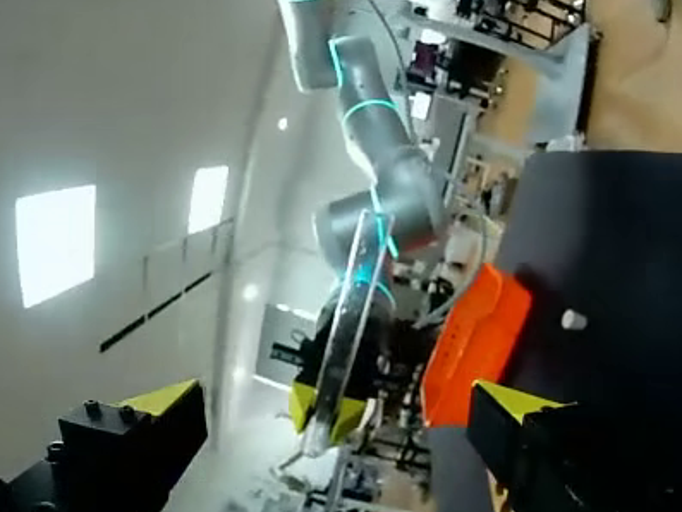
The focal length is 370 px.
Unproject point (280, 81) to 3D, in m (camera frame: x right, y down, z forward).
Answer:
(-0.689, -2.019, 3.850)

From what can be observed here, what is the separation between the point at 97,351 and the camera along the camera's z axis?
2.071 metres

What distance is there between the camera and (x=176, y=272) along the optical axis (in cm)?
301.4

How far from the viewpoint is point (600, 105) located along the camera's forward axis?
1.512 metres

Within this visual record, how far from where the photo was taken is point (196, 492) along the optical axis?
13.066 ft

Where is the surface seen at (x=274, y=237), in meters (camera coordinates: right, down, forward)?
(-1.014, -0.272, 5.479)

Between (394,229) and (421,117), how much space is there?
186.48 inches

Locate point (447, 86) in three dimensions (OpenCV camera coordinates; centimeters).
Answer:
(137.8, -217.4, 420.7)

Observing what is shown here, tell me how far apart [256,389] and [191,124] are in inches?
193.92

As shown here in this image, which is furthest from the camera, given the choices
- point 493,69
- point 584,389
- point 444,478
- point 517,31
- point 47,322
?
point 493,69

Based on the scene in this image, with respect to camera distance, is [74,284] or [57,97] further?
[74,284]

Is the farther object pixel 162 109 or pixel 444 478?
pixel 162 109

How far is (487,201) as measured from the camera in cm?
261.3

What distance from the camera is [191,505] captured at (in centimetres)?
375.6

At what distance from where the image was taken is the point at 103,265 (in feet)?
6.619

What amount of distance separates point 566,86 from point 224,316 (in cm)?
422.1

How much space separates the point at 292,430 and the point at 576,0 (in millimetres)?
6502

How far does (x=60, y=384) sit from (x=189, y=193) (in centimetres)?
186.8

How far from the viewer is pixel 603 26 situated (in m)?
1.431

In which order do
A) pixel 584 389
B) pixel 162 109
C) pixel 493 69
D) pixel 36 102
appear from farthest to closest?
pixel 493 69 > pixel 162 109 > pixel 36 102 > pixel 584 389

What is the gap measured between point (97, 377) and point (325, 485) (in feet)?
12.294

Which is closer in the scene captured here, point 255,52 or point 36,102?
point 36,102

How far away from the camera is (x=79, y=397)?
190.1cm
